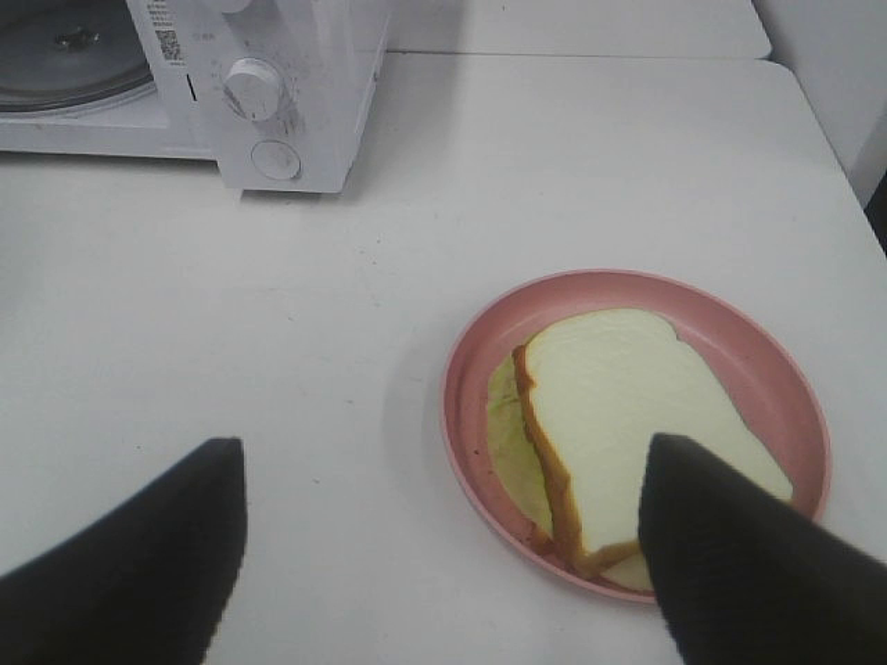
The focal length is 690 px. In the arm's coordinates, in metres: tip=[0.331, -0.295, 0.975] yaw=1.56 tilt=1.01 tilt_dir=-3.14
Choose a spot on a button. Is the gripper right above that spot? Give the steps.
Button: at (279, 162)
Spot straight below the gripper: below the picture
Gap right in the picture ≈ -0.117 m
Gap up in the picture ≈ 0.349 m
Picture right, in the arm's axes = (cos(yaw), sin(yaw)) = (cos(1.56), sin(1.56)) = (0.011, 1.000)
Picture up, in the arm's axes = (-sin(yaw), cos(yaw)) = (-1.000, 0.011)
Move = gap right × picture right + gap up × picture up = -0.117 × (0.011, 1.000) + 0.349 × (-1.000, 0.011) = (-0.350, -0.113) m
Goal = tip + move = (0.331, -0.295) + (-0.350, -0.113) = (-0.019, -0.408) m
Length of the move = √((-0.350)² + (-0.113)²) = 0.368 m
Lined up (within 0.02 m)? 0.368 ≥ 0.02, so no
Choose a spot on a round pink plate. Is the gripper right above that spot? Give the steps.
Round pink plate: at (771, 394)
Spot straight below the gripper: below the picture
Gap right in the picture ≈ 0.195 m
Gap up in the picture ≈ 0.155 m
Picture right, in the arm's axes = (cos(yaw), sin(yaw)) = (cos(1.56), sin(1.56)) = (0.011, 1.000)
Picture up, in the arm's axes = (-sin(yaw), cos(yaw)) = (-1.000, 0.011)
Move = gap right × picture right + gap up × picture up = 0.195 × (0.011, 1.000) + 0.155 × (-1.000, 0.011) = (-0.153, 0.197) m
Goal = tip + move = (0.331, -0.295) + (-0.153, 0.197) = (0.178, -0.098) m
Length of the move = √((-0.153)² + 0.197²) = 0.249 m
Lined up (within 0.02 m)? 0.249 ≥ 0.02, so no
